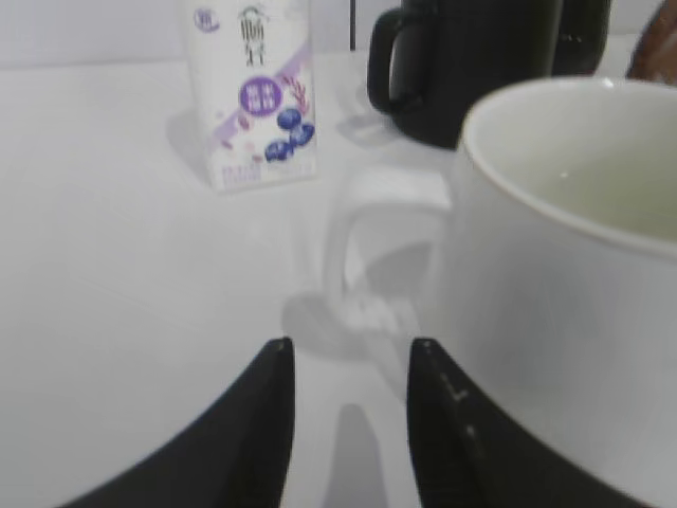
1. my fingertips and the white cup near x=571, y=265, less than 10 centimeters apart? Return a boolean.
true
